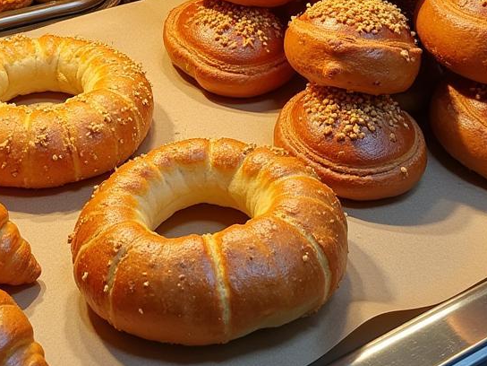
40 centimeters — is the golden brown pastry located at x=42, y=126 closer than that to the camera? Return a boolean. False
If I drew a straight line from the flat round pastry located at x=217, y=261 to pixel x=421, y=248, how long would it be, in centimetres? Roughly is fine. 15
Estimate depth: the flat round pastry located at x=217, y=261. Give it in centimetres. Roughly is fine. 70
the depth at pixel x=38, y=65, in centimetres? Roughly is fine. 88
